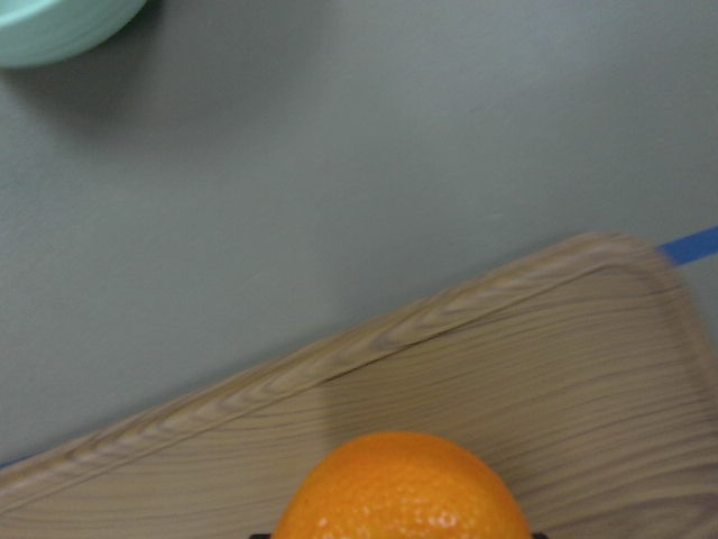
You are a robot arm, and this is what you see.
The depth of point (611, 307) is 19.5 cm.
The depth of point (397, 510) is 13.6 cm.
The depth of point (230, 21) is 22.5 cm.
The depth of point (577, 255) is 20.0 cm.
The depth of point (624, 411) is 18.9 cm.
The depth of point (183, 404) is 19.2 cm.
